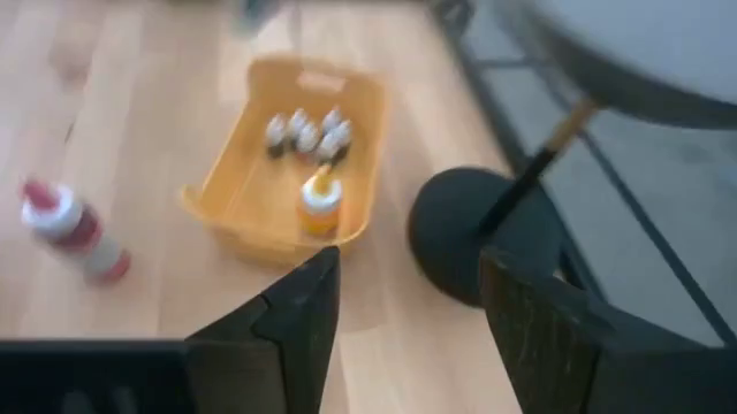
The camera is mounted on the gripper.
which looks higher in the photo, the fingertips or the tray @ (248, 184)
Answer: the tray @ (248, 184)
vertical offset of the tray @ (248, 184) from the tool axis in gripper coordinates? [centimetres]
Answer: 5.8 cm down
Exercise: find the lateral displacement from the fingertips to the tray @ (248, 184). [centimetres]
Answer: 13.2 cm left
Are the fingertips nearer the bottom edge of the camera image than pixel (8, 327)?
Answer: no
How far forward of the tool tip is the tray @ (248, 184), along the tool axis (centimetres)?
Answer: 26.6 cm
